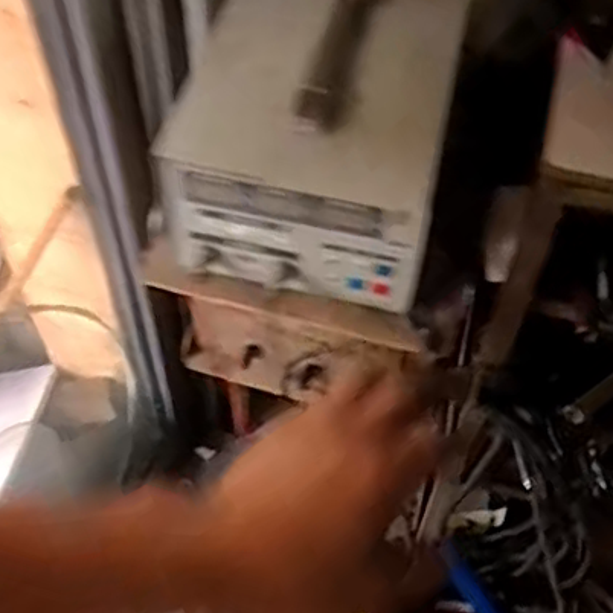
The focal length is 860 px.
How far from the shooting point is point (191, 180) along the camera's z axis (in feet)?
2.12

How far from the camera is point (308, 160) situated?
2.080 ft

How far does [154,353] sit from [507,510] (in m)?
0.64

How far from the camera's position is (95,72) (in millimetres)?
876

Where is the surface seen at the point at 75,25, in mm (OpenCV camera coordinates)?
(-226, -275, 829)

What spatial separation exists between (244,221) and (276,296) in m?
0.07

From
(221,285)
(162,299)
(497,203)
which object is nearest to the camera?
(221,285)

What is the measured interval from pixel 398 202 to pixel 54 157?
18.76 inches

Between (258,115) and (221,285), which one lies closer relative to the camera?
(258,115)

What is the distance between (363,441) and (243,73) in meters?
0.35

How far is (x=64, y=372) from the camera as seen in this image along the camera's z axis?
4.511 ft

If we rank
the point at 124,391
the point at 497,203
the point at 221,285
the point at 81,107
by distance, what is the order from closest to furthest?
the point at 221,285
the point at 497,203
the point at 81,107
the point at 124,391

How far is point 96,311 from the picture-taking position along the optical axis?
3.837 feet

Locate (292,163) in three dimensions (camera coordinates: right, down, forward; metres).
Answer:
(-0.011, -0.105, 0.630)

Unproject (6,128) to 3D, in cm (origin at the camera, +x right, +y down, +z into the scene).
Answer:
(-32.3, -19.2, 91.7)

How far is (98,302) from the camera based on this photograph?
1155mm

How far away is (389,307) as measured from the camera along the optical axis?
0.72m

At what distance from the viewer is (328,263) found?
0.69 meters

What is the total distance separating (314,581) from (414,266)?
32.9cm

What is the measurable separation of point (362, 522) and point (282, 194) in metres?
0.31

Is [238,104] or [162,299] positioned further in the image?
[162,299]

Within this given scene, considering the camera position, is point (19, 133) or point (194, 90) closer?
point (194, 90)

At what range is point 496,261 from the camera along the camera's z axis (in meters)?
0.77
